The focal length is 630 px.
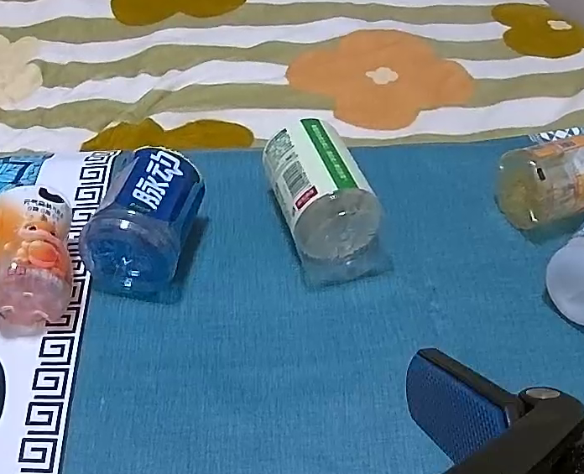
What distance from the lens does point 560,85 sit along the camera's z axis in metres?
0.91

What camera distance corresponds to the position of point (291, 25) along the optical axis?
40.79 inches

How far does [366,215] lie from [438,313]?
0.08 m

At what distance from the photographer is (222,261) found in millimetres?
426

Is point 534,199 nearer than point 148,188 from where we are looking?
No

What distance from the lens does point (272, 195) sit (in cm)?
47.5

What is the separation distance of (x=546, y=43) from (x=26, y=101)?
893 mm

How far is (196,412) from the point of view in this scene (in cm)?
34.4

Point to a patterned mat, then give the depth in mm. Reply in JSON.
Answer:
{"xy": [40, 370], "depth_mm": 356}

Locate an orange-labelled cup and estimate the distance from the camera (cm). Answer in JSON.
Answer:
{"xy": [25, 256], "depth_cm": 34.7}

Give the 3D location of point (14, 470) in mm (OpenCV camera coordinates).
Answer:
(-150, 132, 307)

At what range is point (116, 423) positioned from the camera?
1.099 ft

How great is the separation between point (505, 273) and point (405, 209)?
9.1cm

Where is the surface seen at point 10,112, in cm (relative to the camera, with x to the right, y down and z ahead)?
(-43.1, -19.2, 88.4)

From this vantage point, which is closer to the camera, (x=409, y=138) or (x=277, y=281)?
(x=277, y=281)

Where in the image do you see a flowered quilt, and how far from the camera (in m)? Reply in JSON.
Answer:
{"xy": [185, 51], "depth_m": 0.980}

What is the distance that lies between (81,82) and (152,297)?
662mm

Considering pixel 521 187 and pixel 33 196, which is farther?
pixel 521 187

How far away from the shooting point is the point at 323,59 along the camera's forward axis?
3.186 ft

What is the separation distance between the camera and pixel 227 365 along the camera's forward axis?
0.37 meters

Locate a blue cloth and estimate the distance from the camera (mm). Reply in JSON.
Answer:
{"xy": [260, 370], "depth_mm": 366}
